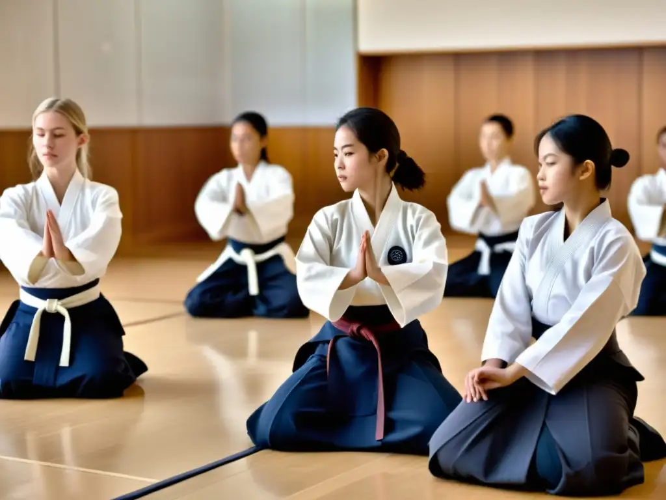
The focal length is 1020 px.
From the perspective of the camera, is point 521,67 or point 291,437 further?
point 521,67

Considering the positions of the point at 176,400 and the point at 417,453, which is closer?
the point at 417,453

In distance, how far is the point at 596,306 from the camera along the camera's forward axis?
2678 millimetres

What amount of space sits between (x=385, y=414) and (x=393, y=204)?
0.67 metres

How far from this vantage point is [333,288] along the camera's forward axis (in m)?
3.04

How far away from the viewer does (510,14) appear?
26.8 feet

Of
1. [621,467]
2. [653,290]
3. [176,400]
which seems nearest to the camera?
[621,467]

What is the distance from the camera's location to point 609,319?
106 inches

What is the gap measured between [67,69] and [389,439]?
5.43 meters

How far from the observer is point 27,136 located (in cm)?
751

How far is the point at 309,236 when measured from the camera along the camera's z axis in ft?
10.6

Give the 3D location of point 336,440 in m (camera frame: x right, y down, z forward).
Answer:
(0.01, 0.58, 3.12)

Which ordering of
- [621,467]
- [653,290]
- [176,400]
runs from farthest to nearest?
[653,290] → [176,400] → [621,467]

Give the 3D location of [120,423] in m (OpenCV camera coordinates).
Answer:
(-0.72, 0.59, 3.45)

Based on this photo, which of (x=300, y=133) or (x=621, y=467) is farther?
(x=300, y=133)

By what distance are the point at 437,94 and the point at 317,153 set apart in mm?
1202

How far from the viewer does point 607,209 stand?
9.30 ft

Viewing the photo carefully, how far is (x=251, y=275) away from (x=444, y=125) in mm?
3898

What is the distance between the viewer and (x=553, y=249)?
9.30 feet

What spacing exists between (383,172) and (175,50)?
5.97m

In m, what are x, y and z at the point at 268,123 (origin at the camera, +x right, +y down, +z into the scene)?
(-0.59, -1.16, 9.39)

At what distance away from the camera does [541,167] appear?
2822 millimetres

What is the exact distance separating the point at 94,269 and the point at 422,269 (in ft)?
4.54
